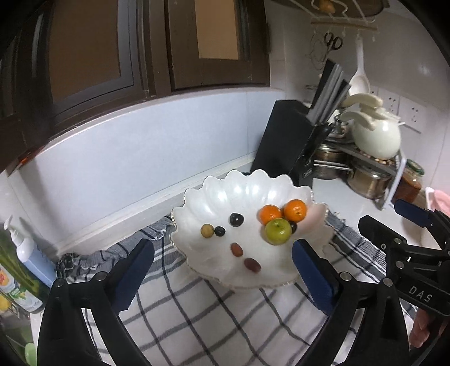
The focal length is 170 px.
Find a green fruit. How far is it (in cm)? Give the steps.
Pixel: (278, 230)
Opposite edges: (266, 236), (291, 226)
Size in pixels = √((291 − 266)² + (236 − 226)²) = 27 px
Physical size ≈ 4.7 cm
Depth = focal length × physical size ÷ size in pixels = 170 × 4.7 ÷ 27 = 29.6 cm
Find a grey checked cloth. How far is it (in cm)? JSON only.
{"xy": [182, 318], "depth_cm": 20.5}
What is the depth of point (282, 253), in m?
0.284
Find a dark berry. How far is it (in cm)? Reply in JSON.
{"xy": [236, 219], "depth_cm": 33.8}
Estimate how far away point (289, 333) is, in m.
0.171
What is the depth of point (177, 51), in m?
0.296
